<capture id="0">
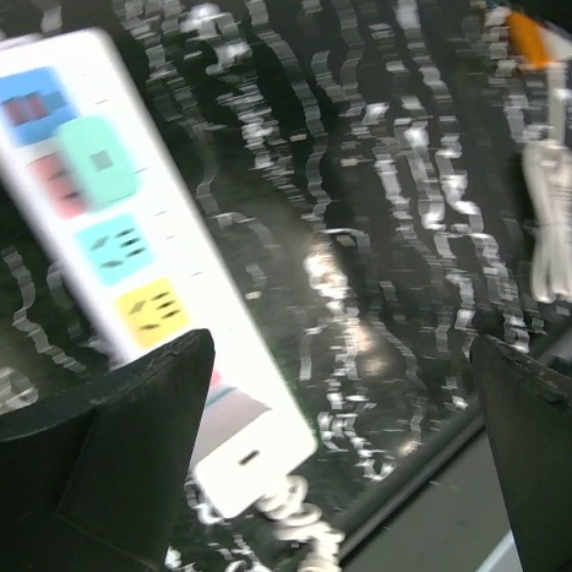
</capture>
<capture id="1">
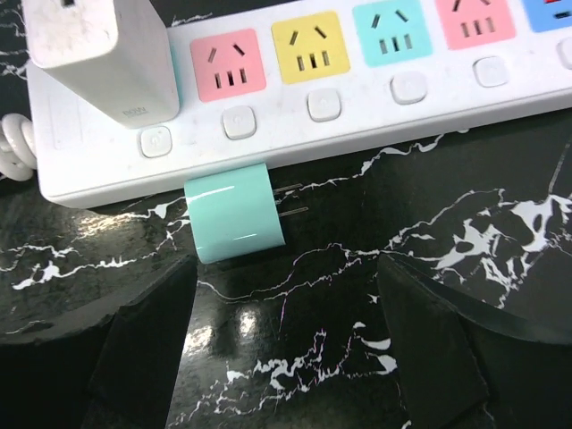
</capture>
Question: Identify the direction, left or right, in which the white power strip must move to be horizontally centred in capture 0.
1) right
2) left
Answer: 1

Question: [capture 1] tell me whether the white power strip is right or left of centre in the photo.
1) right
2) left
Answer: 2

